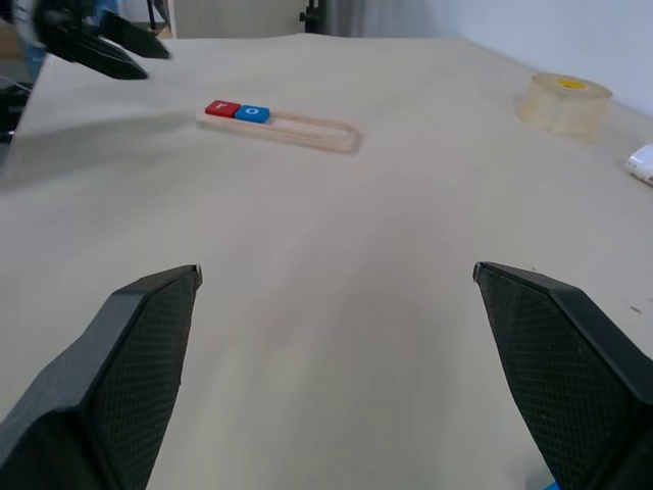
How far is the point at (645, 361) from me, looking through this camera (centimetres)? 6.0 cm
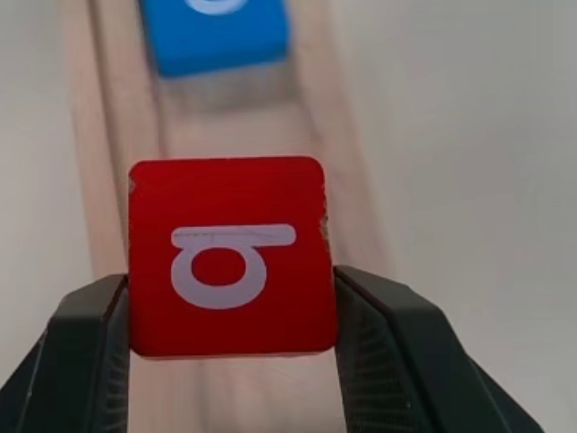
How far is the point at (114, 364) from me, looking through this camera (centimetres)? 7.6 cm
